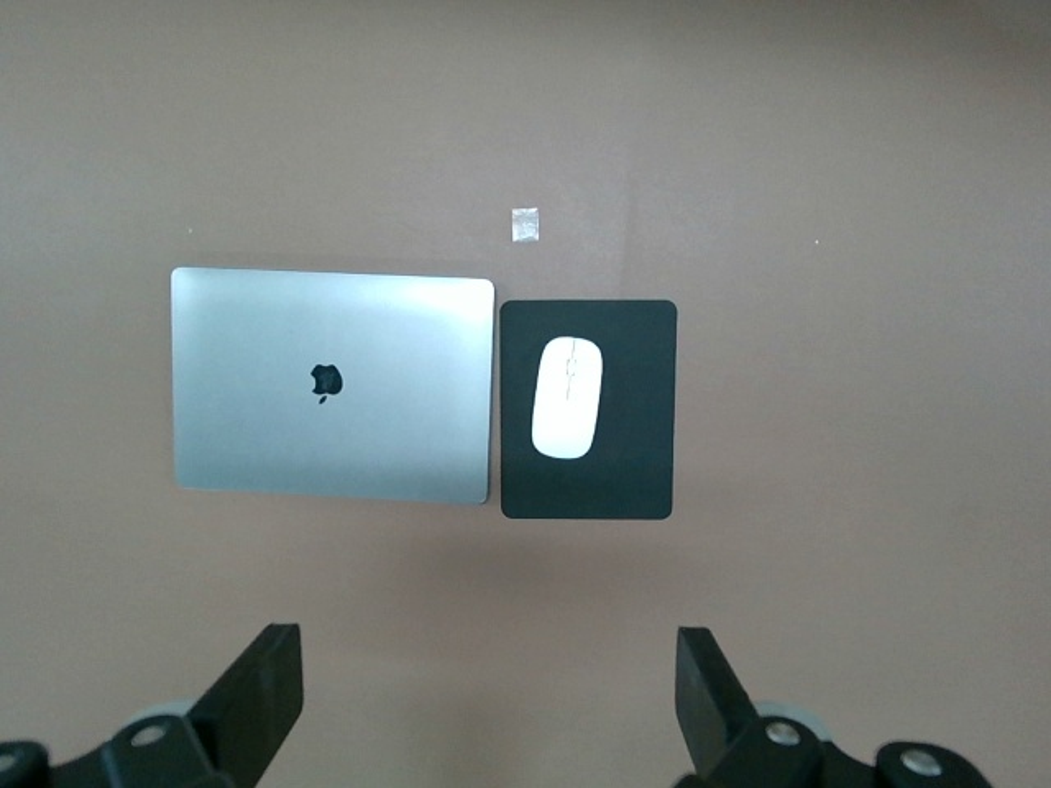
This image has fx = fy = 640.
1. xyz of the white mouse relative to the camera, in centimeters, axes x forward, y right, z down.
59.5, 3.7, -3.7
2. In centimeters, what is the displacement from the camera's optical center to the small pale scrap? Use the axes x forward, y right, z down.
58.3, -0.7, -16.8
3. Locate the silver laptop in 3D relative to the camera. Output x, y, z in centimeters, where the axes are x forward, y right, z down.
59.6, -19.5, -1.5
